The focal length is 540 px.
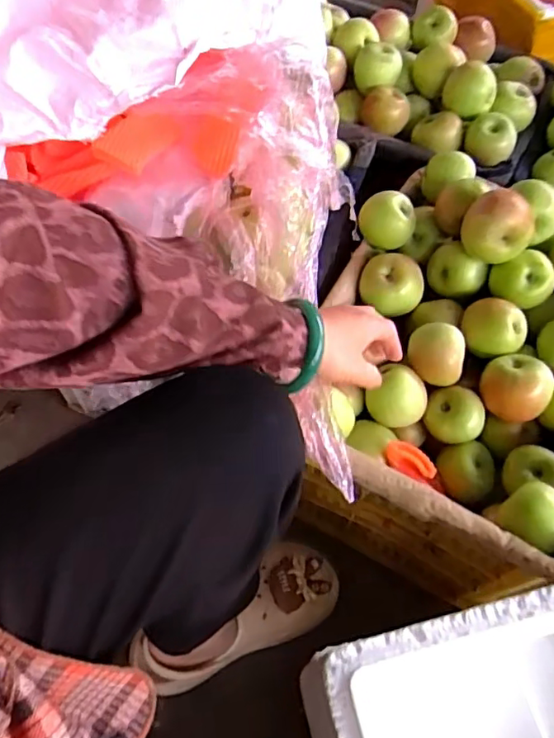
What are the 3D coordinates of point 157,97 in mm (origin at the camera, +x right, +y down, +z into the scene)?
(-115, -261, 519)

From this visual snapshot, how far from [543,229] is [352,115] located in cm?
34.4

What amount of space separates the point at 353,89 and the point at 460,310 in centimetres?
41.8

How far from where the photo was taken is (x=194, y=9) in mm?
529

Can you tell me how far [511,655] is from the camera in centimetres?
66.7

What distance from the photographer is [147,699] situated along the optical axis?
37.7cm

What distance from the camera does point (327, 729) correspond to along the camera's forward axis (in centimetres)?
58.8

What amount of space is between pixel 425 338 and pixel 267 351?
284mm

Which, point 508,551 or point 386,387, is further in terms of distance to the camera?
point 386,387

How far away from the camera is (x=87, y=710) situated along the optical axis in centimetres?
36.7

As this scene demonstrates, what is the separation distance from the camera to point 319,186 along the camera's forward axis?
530mm

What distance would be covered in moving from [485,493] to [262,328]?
37.3 cm

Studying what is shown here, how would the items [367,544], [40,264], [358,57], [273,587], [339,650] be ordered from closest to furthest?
1. [40,264]
2. [339,650]
3. [273,587]
4. [367,544]
5. [358,57]

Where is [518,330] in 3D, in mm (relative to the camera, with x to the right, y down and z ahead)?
(270, -43, 602)

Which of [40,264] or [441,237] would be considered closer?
[40,264]

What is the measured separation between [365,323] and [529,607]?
0.261 meters

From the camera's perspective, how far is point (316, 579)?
0.647 metres

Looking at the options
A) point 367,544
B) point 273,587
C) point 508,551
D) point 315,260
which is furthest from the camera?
point 367,544

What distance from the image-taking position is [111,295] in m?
0.304

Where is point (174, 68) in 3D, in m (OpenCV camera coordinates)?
(-0.100, -0.293, 0.525)

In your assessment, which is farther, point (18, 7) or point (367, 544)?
point (367, 544)

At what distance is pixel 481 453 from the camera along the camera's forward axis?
0.611 m

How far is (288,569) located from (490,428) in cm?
28.4
